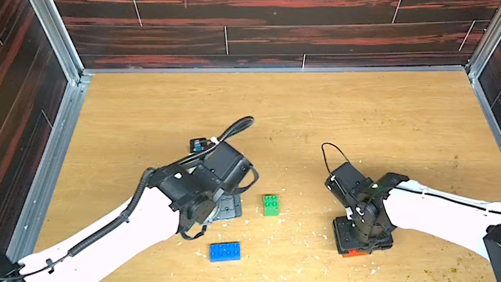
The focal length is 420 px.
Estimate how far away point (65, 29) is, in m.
1.144
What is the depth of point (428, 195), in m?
0.594
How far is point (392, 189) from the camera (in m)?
0.647
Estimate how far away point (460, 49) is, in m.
1.213
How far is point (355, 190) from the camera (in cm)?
72.9
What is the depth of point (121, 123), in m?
1.117
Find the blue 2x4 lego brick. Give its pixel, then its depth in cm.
(228, 252), 86.9 cm
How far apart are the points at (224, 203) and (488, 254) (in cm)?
41.0
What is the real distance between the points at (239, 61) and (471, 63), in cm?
68.4
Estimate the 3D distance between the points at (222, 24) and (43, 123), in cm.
54.2
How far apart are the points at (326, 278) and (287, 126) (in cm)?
39.8
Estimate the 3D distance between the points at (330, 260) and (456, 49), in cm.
73.7
